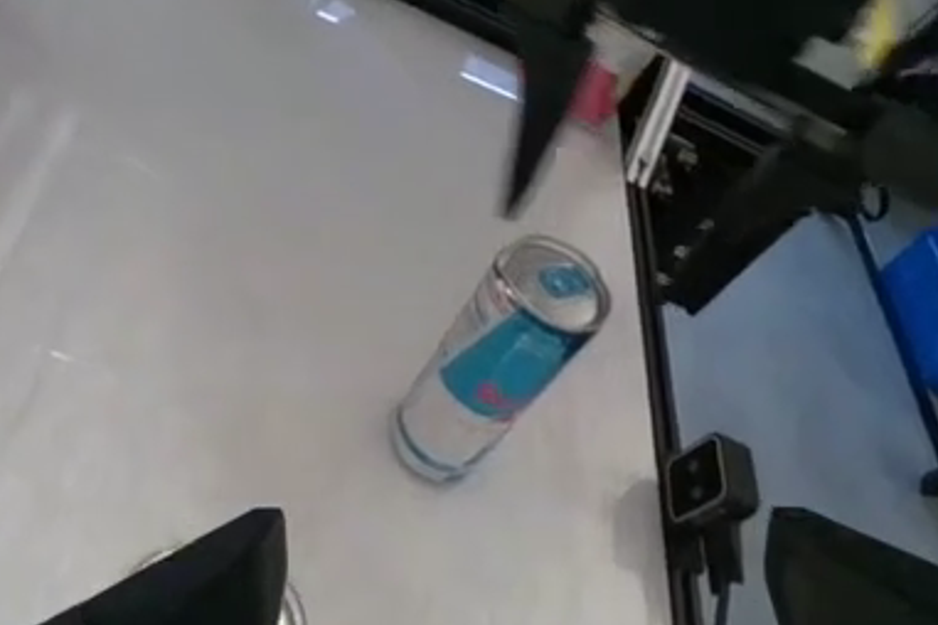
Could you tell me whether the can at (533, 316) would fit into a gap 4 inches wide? yes
